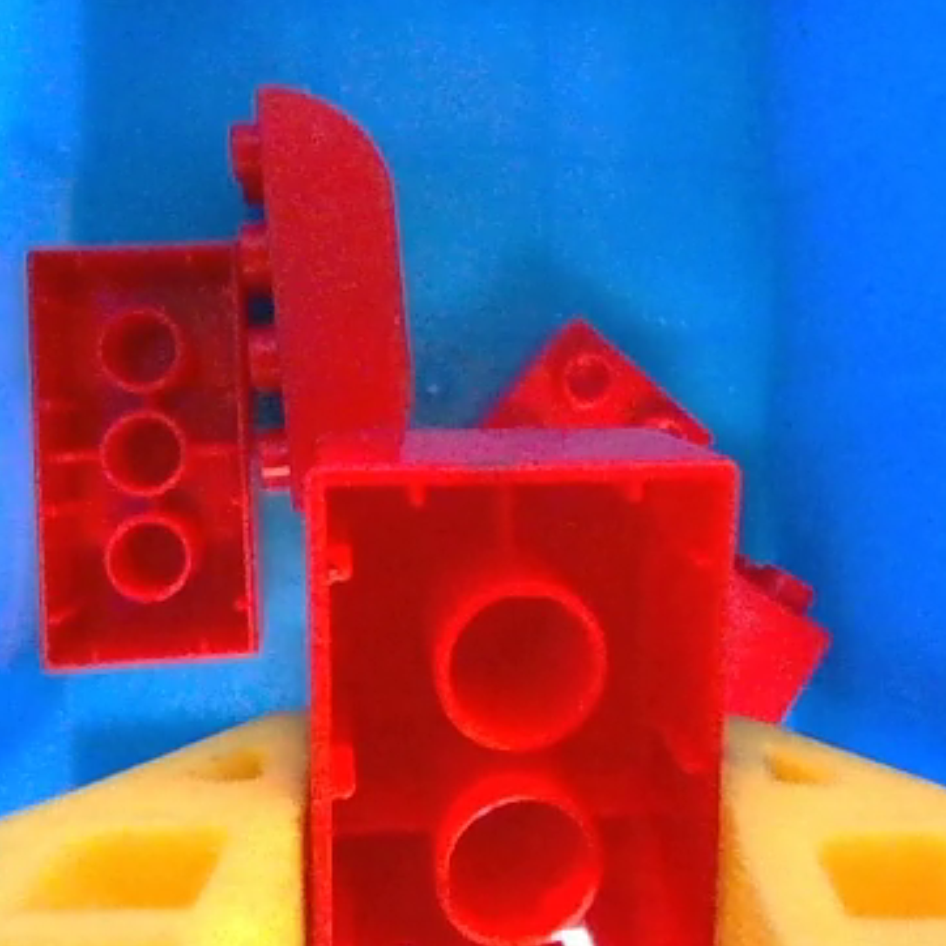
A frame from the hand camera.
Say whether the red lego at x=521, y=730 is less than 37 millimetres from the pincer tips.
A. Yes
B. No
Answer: A. Yes
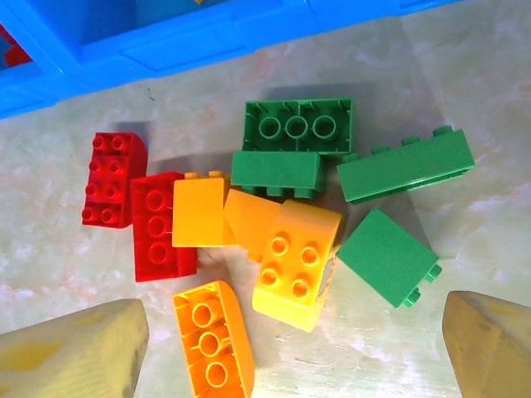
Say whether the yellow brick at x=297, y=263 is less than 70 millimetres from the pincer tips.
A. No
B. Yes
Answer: A. No
